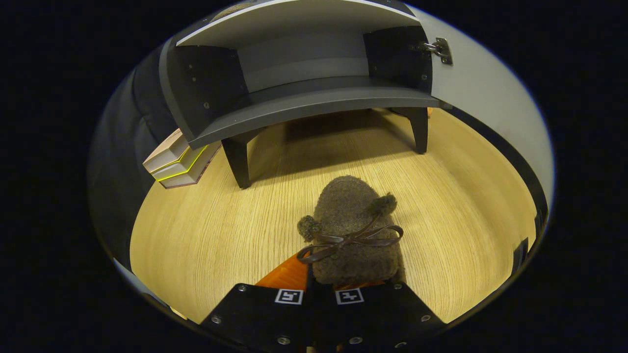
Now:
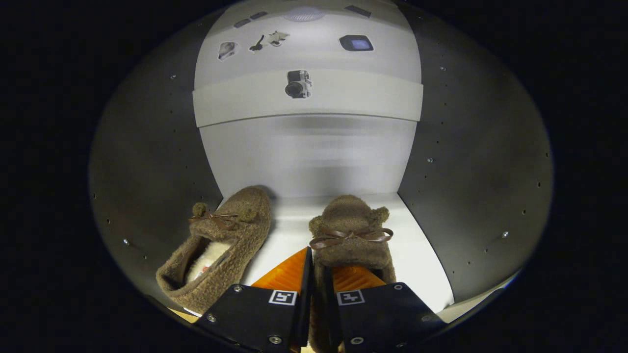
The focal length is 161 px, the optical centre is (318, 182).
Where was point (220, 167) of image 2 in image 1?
[252, 75]
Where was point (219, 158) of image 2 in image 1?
[252, 69]
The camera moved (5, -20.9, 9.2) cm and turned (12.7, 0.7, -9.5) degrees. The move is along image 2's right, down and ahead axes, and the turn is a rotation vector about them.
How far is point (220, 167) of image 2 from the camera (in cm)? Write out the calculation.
Same point in image 1: (252, 75)
Lens distortion: too large to triangulate
Estimated depth ~ 22.8 cm
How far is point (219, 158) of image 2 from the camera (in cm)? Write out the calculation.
Same point in image 1: (252, 69)
Lens distortion: too large to triangulate
Estimated depth ~ 21.7 cm
